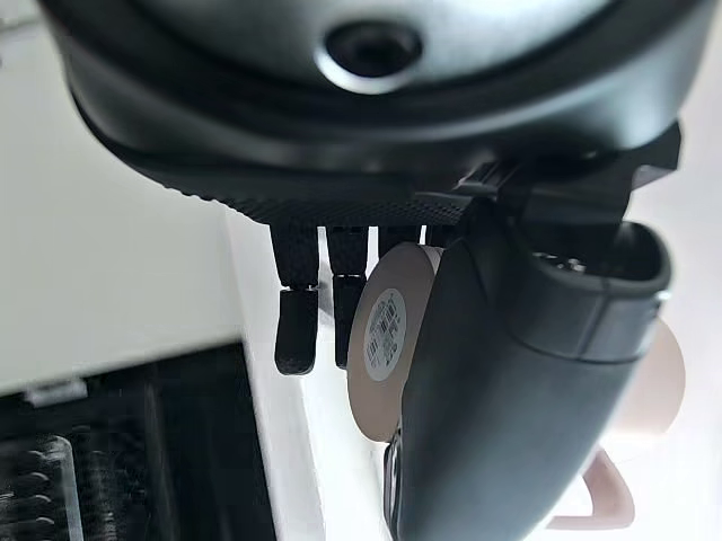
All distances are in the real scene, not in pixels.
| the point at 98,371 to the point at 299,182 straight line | 360 mm. |
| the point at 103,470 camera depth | 303 mm. |
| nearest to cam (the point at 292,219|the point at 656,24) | The point at 656,24. |
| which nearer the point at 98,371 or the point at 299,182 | The point at 299,182. |
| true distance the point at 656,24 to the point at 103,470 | 432 mm. |
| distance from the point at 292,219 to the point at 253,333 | 229 mm. |
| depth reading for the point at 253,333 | 303 mm. |
